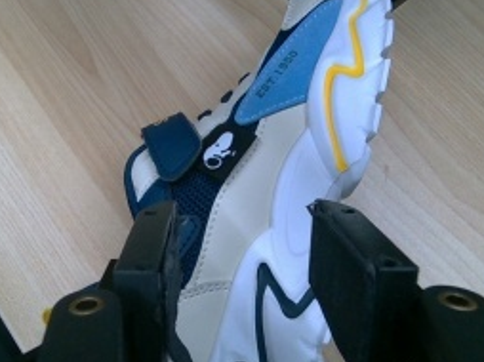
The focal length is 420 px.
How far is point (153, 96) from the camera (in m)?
0.254
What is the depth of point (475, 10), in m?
0.267
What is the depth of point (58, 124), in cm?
24.9
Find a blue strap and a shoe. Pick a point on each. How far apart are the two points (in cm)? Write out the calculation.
Blue strap: at (170, 136), depth ~ 17.2 cm
Shoe: at (271, 153), depth ~ 15.9 cm
Difference across the image ~ 4.1 cm
Depth difference = 17.2 - 15.9 = 1.3 cm
Straight-line distance = sqrt(difference across the image**2 + depth difference**2) = sqrt(4.1**2 + 1.3**2) = 4.3 cm
